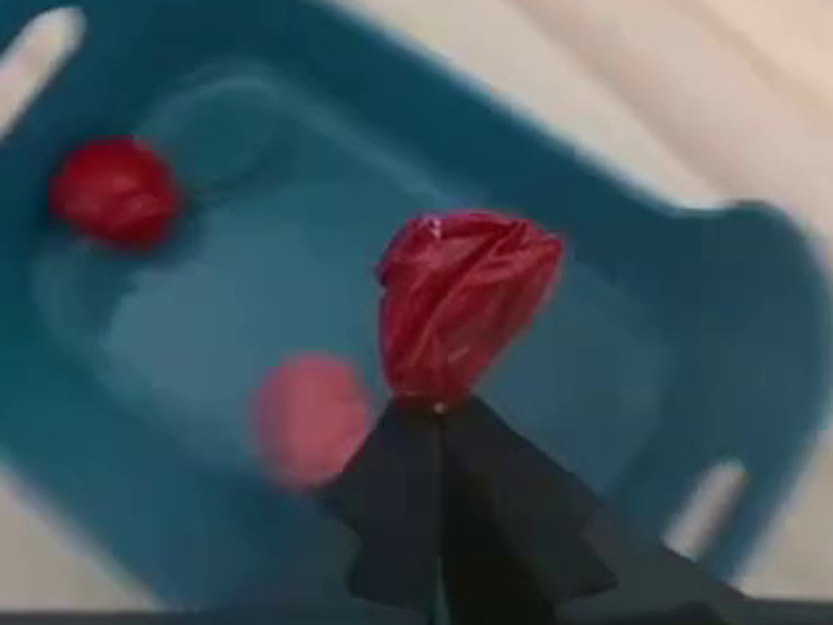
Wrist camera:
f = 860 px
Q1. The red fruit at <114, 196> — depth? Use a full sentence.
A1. Looking through the camera, the red fruit at <114, 196> is about 18.6 centimetres away.

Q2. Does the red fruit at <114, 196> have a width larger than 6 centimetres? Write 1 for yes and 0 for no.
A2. 0

